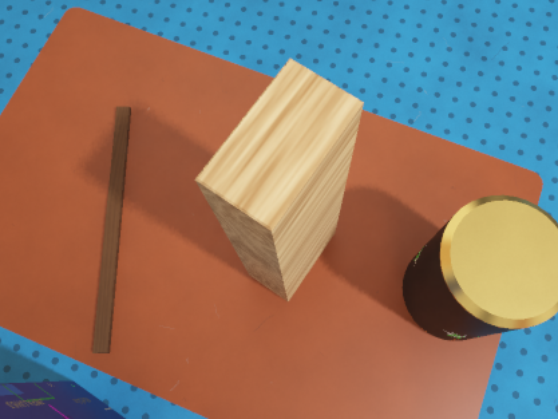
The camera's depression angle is 74°.
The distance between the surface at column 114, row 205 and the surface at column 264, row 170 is 24.1 cm.
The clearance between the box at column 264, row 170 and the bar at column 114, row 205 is 9.2 cm.
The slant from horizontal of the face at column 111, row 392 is 0°.
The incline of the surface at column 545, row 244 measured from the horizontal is 0°.
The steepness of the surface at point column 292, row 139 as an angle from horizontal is 0°.
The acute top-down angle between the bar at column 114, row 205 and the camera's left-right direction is 90°.
